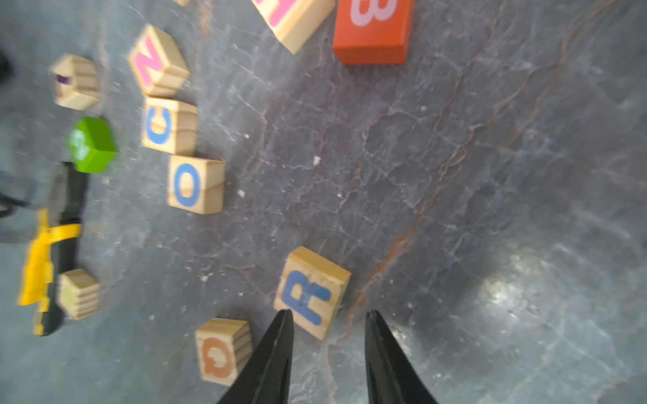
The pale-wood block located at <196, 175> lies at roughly 131 mm from the camera.
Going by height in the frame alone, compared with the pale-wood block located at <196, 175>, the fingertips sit lower.
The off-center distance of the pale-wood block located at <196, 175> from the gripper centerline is 75 mm to the left.
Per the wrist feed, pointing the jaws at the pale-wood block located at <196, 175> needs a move up.
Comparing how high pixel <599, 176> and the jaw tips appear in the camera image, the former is higher.
